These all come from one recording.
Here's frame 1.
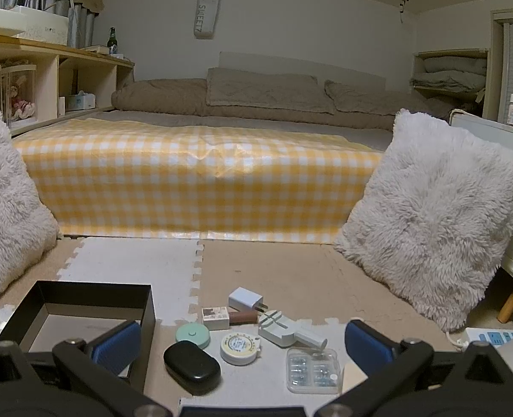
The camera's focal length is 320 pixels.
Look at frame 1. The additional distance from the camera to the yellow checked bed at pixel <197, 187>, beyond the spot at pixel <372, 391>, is 599 mm.
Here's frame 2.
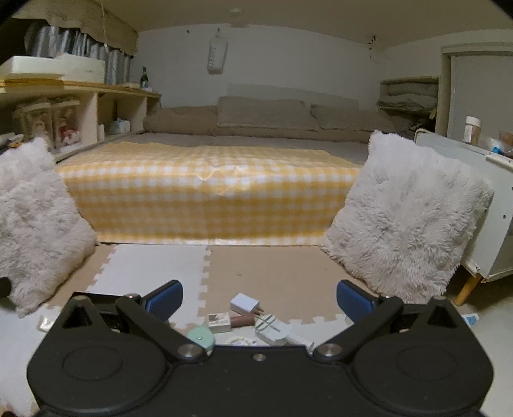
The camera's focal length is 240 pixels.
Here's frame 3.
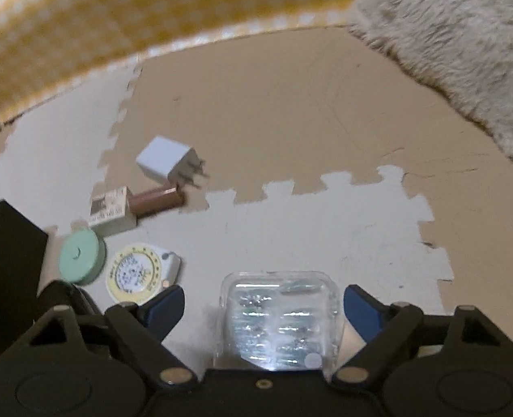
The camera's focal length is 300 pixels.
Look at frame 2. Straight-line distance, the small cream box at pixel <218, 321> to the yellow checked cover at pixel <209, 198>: 301 mm.
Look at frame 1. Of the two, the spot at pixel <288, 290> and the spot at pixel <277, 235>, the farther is the spot at pixel <277, 235>.
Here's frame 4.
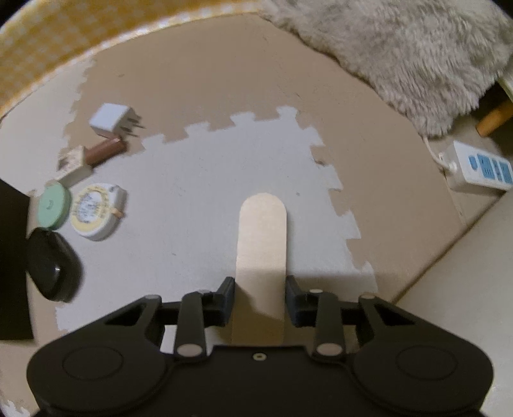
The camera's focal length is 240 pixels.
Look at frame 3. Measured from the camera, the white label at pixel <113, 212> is 227 mm away.
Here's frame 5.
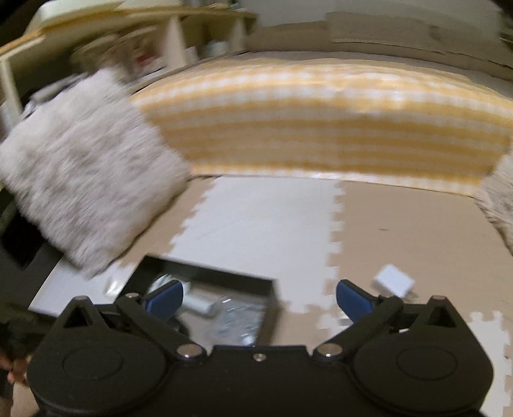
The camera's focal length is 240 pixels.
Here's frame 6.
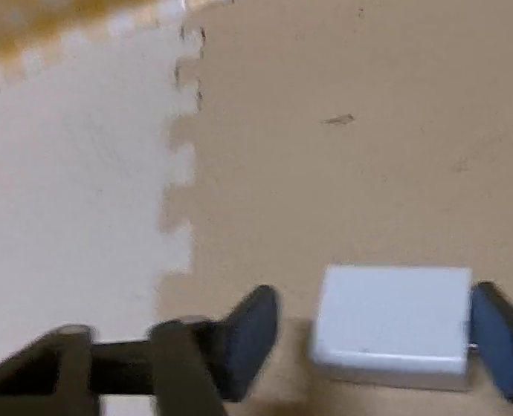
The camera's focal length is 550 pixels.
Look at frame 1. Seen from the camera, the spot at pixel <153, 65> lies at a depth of 1862 mm.
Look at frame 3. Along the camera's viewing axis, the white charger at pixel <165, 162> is 242 mm out.
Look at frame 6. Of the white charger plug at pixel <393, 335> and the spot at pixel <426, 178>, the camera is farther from the spot at pixel <426, 178>.
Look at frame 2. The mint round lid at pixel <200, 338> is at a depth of 360 mm.
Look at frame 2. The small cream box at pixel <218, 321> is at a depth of 390 mm.
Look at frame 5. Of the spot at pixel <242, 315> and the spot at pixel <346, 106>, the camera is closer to the spot at pixel <242, 315>.
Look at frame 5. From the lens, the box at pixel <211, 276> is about 290 mm away.
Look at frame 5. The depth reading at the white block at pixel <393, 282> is 263 mm.
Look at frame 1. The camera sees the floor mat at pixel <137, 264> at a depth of 605 mm.
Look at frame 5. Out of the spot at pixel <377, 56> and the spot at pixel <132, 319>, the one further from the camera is the spot at pixel <377, 56>.
